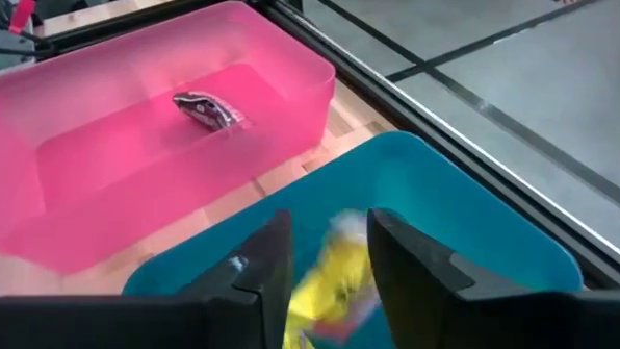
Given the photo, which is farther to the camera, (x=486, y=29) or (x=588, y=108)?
(x=486, y=29)

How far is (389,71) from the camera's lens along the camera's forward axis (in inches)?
71.91

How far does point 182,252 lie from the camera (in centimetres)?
17.4

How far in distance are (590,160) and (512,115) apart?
0.354 m

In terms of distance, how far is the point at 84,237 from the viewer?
217 mm

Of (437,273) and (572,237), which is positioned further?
(572,237)

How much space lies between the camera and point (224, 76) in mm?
385

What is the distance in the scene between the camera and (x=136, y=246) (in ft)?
0.815

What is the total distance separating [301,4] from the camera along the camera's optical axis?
50.4 centimetres

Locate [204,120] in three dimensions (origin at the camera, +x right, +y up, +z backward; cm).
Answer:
(-9.8, 5.0, -31.1)

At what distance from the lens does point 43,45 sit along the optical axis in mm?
413

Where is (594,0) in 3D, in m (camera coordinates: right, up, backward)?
(1.890, 1.153, -2.232)

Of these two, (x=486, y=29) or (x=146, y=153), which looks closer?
(x=146, y=153)

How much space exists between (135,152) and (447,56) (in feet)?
6.376

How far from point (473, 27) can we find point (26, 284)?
7.949 ft

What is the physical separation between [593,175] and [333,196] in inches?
59.80

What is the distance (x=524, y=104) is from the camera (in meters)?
1.598
